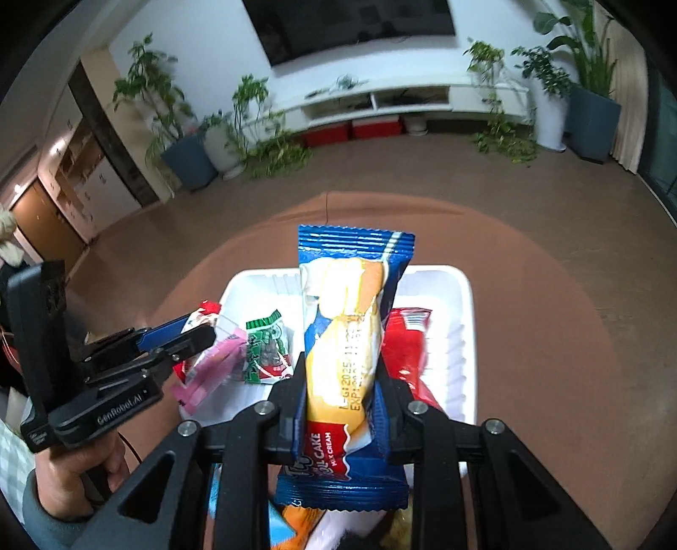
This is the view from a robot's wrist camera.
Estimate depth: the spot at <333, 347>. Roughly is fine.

Around 9 centimetres

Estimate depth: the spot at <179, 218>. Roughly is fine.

Around 198 centimetres

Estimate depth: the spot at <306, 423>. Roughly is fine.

Around 9 centimetres

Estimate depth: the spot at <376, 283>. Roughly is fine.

Around 10 centimetres

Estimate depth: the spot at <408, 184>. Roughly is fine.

Around 129 centimetres

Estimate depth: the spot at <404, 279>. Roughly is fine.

Around 26 centimetres

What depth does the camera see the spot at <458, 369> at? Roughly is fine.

Around 20 centimetres

